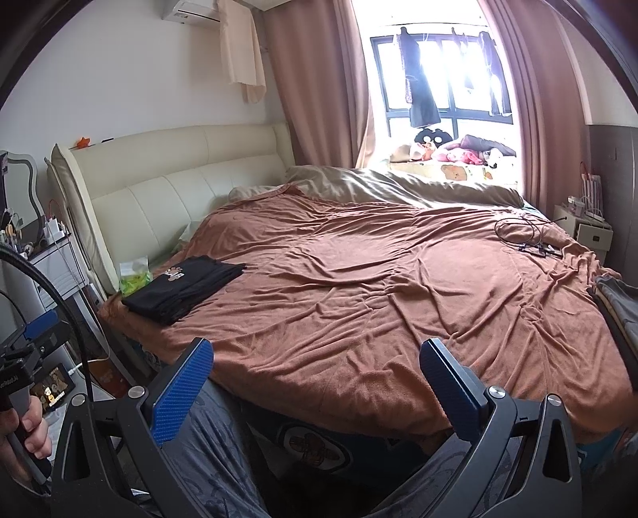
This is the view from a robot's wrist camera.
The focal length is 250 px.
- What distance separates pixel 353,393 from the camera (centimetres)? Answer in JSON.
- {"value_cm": 28.7}
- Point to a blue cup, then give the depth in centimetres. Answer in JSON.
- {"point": null, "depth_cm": null}
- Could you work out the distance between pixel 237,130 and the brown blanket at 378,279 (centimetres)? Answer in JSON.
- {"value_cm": 159.9}
